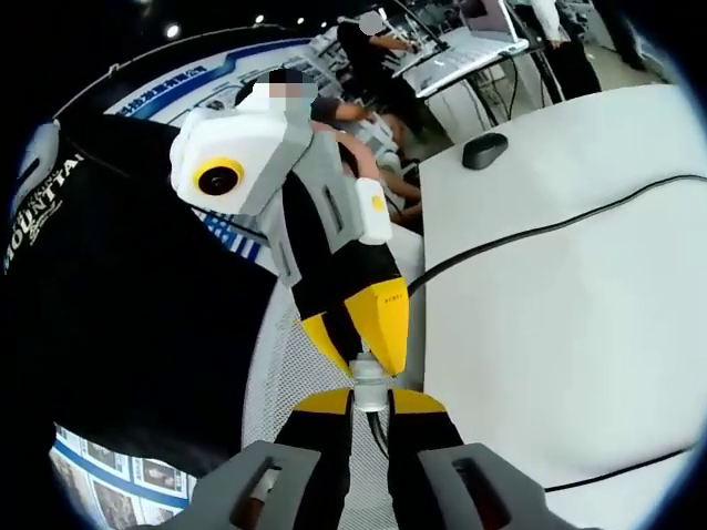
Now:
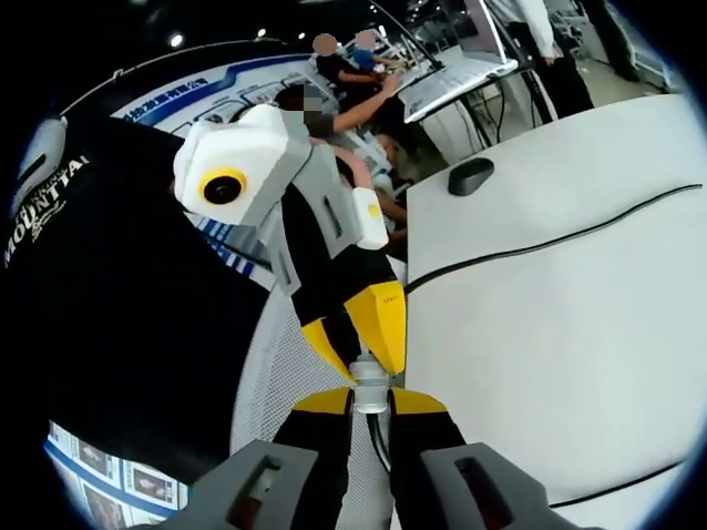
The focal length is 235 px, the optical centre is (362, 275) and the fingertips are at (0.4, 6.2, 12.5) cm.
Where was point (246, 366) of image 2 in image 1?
[257, 351]
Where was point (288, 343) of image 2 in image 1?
[300, 327]
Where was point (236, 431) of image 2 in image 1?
[248, 420]
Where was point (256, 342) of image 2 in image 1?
[267, 326]
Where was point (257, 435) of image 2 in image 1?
[271, 423]
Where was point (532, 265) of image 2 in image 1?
[545, 247]
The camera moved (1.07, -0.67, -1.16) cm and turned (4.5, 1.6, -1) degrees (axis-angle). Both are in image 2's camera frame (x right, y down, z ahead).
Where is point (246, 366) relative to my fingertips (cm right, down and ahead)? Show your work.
In image 1: (257, 351)
Lens distortion: too large to triangulate
Estimated depth: about 23.4 cm
Right of the camera: about -13.5 cm
Down from the camera: about 10.6 cm
Offset = (right, down, depth) - fingertips = (-13.5, 10.6, 23.4) - (0.4, 6.2, 12.5) = (-13.9, 4.4, 10.9) cm
Would closing now pinch that exact spot? no
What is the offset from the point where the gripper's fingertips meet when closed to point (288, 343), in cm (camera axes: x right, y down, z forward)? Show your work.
In image 1: (300, 327)
Lens distortion: small
Corrected for the turn = (300, 327) rotated by (-4.5, -1.6, 1) degrees = (290, 346)
Disparity in y = 346 - 343 = 3 px, too small to triangulate
Estimated depth: about 27.0 cm
Right of the camera: about -9.1 cm
Down from the camera: about 8.3 cm
Offset = (right, down, depth) - fingertips = (-9.1, 8.3, 27.0) - (0.4, 6.2, 12.5) = (-9.5, 2.1, 14.5) cm
Would closing now pinch that exact spot? no
